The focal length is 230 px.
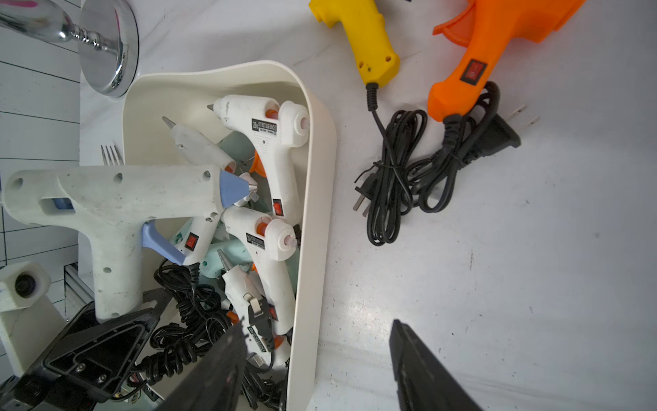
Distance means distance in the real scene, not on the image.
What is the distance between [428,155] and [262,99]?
0.499ft

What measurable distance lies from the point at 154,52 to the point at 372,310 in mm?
462

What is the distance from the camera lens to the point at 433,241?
0.688 feet

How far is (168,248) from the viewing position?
0.202 m

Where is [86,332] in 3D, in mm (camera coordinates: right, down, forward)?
(-187, 95, 184)

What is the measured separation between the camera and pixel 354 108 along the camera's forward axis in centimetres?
22.9

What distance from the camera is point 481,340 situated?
20.0 cm

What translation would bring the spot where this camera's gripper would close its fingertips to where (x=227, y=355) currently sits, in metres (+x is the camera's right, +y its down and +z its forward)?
(-0.031, -0.005, -0.019)

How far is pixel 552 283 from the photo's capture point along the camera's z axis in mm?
176

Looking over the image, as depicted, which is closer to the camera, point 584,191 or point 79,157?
point 584,191

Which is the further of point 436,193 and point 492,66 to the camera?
point 436,193

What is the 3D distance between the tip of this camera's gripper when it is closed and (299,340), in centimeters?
12.3

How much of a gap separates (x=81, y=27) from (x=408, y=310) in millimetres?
594

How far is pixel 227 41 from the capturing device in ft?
0.955

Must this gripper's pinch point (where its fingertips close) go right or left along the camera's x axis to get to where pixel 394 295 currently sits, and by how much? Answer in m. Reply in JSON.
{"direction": "right", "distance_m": 0.074}

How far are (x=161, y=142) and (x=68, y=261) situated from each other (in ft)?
1.746

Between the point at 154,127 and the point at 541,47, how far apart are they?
0.392 m

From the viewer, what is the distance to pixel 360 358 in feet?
0.824

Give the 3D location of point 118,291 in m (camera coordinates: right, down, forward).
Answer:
(-0.169, 0.067, 0.193)

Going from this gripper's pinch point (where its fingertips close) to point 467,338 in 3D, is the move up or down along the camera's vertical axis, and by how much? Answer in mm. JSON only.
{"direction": "down", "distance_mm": 60}

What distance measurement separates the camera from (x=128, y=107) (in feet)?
0.870

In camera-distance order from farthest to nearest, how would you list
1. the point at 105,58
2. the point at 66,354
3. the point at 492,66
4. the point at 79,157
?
the point at 79,157 > the point at 105,58 > the point at 66,354 > the point at 492,66

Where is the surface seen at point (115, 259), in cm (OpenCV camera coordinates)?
(-16.3, 4.0, 18.3)

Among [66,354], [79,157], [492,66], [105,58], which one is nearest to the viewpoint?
[492,66]

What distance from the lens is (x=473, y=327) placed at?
20.1 cm

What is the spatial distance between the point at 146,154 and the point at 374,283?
313mm
